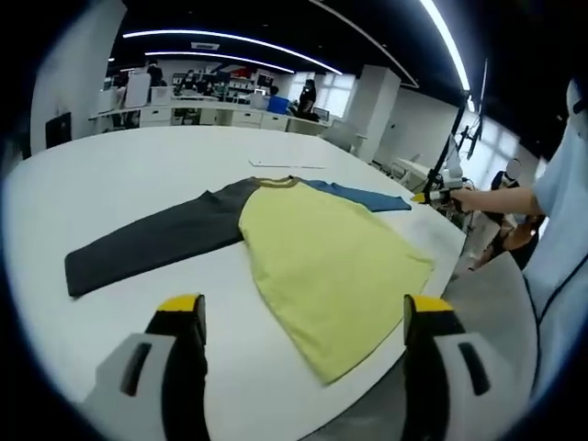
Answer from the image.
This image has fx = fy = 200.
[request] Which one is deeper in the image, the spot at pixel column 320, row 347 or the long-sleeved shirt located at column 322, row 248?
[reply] long-sleeved shirt located at column 322, row 248
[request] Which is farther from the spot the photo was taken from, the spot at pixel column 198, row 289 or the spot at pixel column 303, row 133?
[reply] spot at pixel column 303, row 133
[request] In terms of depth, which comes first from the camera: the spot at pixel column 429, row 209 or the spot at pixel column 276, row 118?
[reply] spot at pixel column 429, row 209
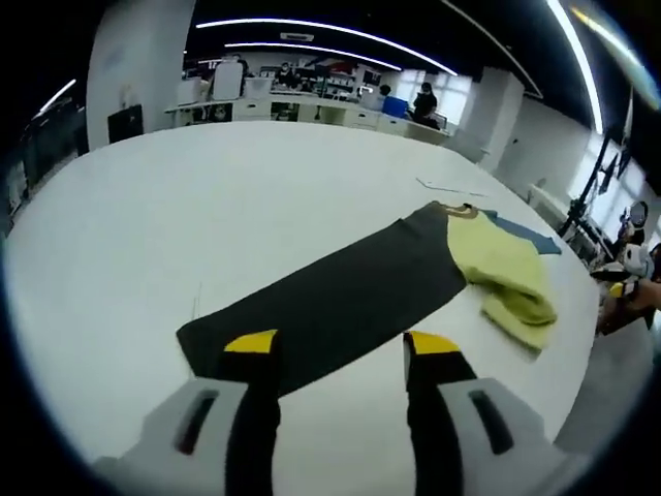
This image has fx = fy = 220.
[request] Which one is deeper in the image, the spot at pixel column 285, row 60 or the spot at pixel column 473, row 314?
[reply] spot at pixel column 285, row 60
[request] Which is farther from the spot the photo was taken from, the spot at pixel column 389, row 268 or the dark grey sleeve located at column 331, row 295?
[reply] spot at pixel column 389, row 268
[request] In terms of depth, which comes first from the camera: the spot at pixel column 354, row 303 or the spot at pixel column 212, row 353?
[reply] spot at pixel column 212, row 353
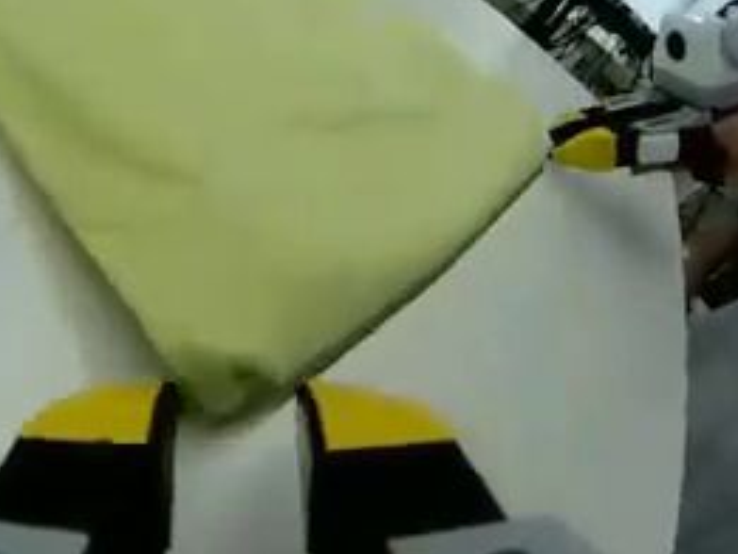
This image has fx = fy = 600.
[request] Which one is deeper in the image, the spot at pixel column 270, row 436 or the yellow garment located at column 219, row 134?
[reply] yellow garment located at column 219, row 134
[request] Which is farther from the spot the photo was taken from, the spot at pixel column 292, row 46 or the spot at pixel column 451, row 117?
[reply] spot at pixel column 451, row 117
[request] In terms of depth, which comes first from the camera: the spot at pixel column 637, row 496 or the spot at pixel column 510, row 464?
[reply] spot at pixel column 510, row 464
